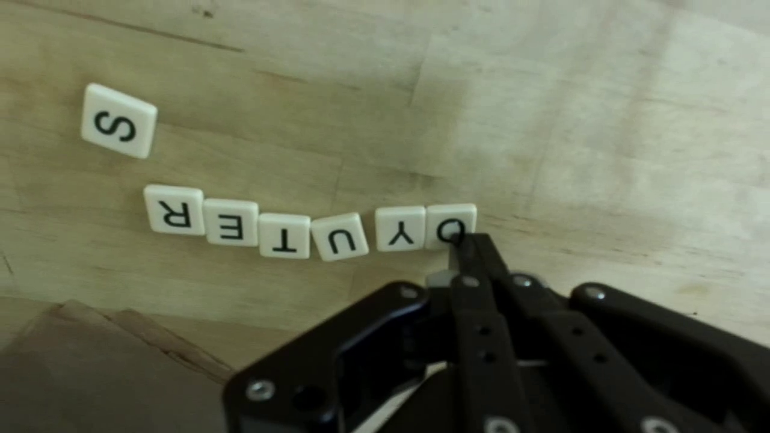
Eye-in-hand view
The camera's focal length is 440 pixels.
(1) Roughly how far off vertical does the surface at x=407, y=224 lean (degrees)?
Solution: 87°
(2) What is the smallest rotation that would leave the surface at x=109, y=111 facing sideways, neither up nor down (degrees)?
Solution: 87°
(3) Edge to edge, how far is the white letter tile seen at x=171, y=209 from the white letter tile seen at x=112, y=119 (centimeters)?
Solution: 1.3 centimetres
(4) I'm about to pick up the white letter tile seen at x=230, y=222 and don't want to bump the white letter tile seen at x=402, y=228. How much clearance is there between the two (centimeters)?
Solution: 4.2 centimetres
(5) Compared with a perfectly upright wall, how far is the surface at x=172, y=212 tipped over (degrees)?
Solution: 87°
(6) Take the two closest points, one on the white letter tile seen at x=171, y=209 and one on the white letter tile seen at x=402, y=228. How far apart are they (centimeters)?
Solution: 6.1 centimetres
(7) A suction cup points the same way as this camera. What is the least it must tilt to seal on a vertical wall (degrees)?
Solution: 53°
